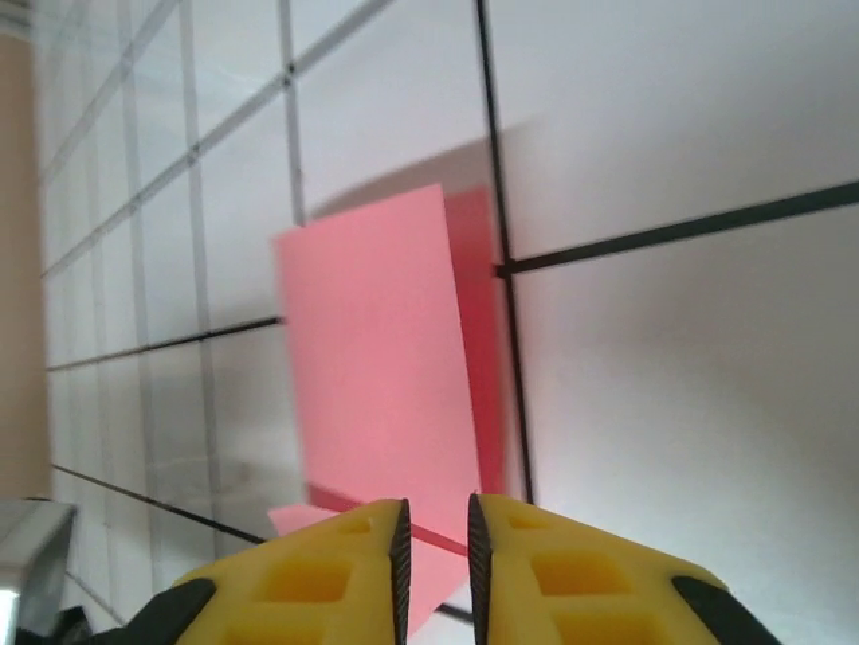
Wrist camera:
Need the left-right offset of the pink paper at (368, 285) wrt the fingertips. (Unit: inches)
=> 0.9 in to the left
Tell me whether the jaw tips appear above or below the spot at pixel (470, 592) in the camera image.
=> above
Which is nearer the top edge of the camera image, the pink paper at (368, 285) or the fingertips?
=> the pink paper at (368, 285)
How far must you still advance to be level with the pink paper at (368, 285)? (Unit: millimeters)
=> 97 mm
